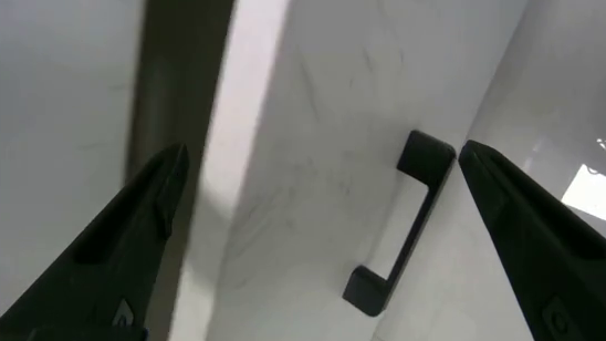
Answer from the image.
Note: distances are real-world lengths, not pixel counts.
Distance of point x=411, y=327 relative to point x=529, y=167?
~13.5 inches
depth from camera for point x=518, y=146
~19.0 inches
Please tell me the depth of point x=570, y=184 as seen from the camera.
~17.0 inches
